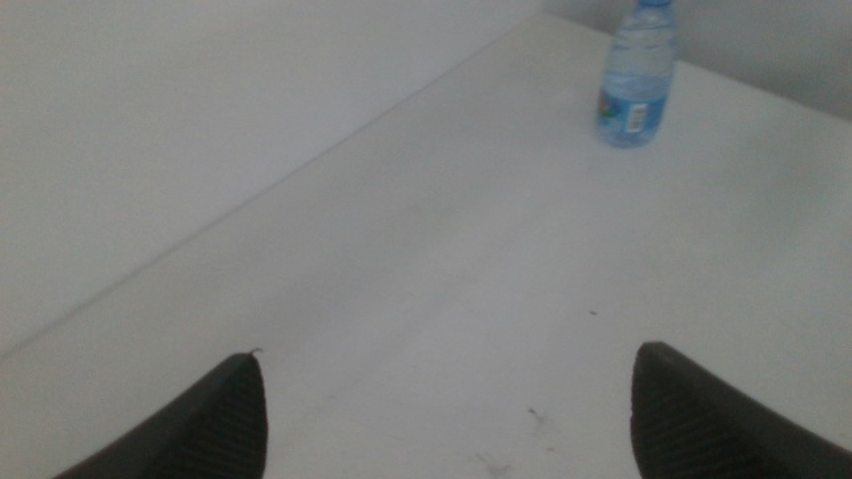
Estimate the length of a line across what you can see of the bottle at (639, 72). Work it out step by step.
Real span ≈ 6.2 cm
Endpoints: (604, 65), (672, 79)
Span in the image = √((672 - 604)² + (79 - 65)²) = 69 px
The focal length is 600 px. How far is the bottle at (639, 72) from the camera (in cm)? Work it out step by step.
Distance from the camera = focal length × real span / span in the image = 600 × 6.2 / 69 = 53.9 cm
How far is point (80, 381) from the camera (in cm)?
51.8
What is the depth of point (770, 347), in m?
0.470
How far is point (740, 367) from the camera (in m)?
0.461
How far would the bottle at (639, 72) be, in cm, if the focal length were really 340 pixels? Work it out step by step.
Distance from the camera = focal length × real span / span in the image = 340 × 6.2 / 69 = 30.6 cm
